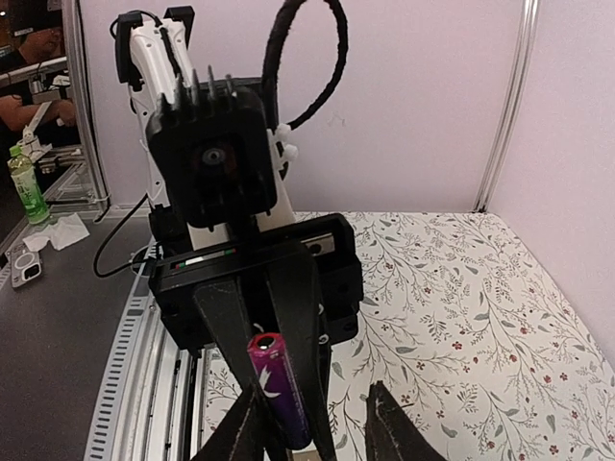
Prompt: Of point x=270, y=387 and point x=295, y=185, which lies nearer to the camera?
Response: Point x=270, y=387 is nearer.

Prompt: please estimate depth for point x=72, y=289
Answer in m.
Response: Close to 0.499m.

Prompt: How far does the camera sit from point x=50, y=371, in m?
Response: Maybe 0.358m.

Prompt: which is deeper point x=511, y=31 or point x=208, y=366
Response: Point x=511, y=31 is deeper.

Prompt: How far does point x=460, y=101 lie from the point of view of this shot, in m?
Response: It's 0.699m away.

Prompt: What's the length of the vector from point x=208, y=366 to point x=270, y=387, in m?
Response: They're about 0.392m apart.

